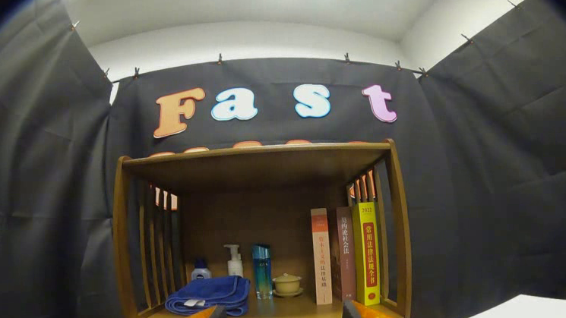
(1) What's the camera depth reading for the glossy counter at (284, 317)?
A: 44.5 cm B: 193.6 cm C: 21.4 cm D: 92.8 cm
Solution: A: 44.5 cm
(2) What's the camera depth reading for the surface at (210, 221)?
A: 78.3 cm B: 7.7 cm C: 36.2 cm D: 16.7 cm
Solution: A: 78.3 cm
(3) What's the camera depth reading for the surface at (466, 114)?
A: 126.9 cm B: 86.3 cm
Solution: A: 126.9 cm
(4) What's the camera depth reading for the surface at (366, 251)?
A: 137.5 cm B: 52.7 cm C: 32.6 cm D: 85.1 cm
Solution: B: 52.7 cm
(5) What's the camera depth reading for the surface at (360, 140)?
A: 257.1 cm B: 500.9 cm C: 131.9 cm
Solution: C: 131.9 cm
(6) What's the camera depth reading for the surface at (412, 221)?
A: 111.3 cm B: 225.5 cm
Solution: A: 111.3 cm
(7) How far does the camera sit from the surface at (302, 184)?
A: 79.9 cm B: 132.3 cm C: 219.1 cm
Solution: A: 79.9 cm
(8) need distance the surface at (360, 140) to the glossy counter at (284, 317)
A: 176.2 cm B: 110.2 cm C: 281.8 cm D: 450.7 cm
Solution: B: 110.2 cm
